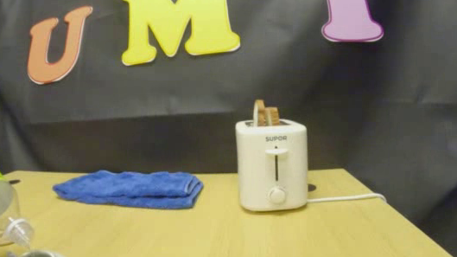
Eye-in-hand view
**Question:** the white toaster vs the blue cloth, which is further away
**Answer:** the blue cloth

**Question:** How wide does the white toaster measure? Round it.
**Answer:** around 12 cm

